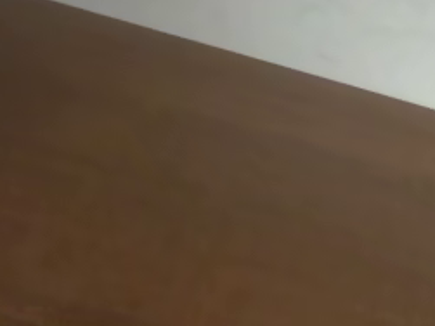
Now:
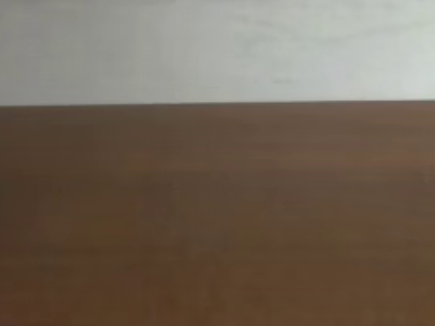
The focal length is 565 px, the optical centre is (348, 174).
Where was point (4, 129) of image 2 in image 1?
[39, 21]
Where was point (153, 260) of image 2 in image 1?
[164, 195]
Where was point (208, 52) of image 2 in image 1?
[261, 7]
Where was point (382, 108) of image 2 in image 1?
[412, 111]
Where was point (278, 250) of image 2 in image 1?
[287, 220]
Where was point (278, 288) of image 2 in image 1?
[280, 257]
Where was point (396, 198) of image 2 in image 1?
[409, 203]
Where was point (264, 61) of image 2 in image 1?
[312, 32]
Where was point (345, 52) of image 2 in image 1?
[393, 47]
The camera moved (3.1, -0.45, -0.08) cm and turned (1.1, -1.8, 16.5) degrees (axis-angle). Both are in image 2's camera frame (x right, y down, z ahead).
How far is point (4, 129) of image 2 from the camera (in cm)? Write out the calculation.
In image 1: (39, 21)
Lens distortion: small
Corrected for the turn = (39, 21) rotated by (-1.1, 1.8, -16.5) degrees = (34, 124)
Parallax in x = 34 - 4 = 30 px
Pixels from centre = 34 - 348 = -314 px
Depth = (focal length · move right - pixels from centre · move ahead) / parallax = (565 · 3.1 - (-314) · (-0.08)) / 30 = (1751.5 - 25.12) / 30 = 1726.38 / 30 = 57.5 cm
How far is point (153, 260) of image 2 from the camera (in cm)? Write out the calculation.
In image 1: (164, 195)
Lens distortion: small
Corrected for the turn = (164, 195) rotated by (-1.1, 1.8, -16.5) degrees = (198, 254)
Parallax in x = 198 - 153 = 45 px
Pixels from centre = 198 - 348 = -150 px
Depth = (focal length · move right - pixels from centre · move ahead) / parallax = (565 · 3.1 - (-150) · (-0.08)) / 45 = (1751.5 - 12) / 45 = 1739.5 / 45 = 38.7 cm
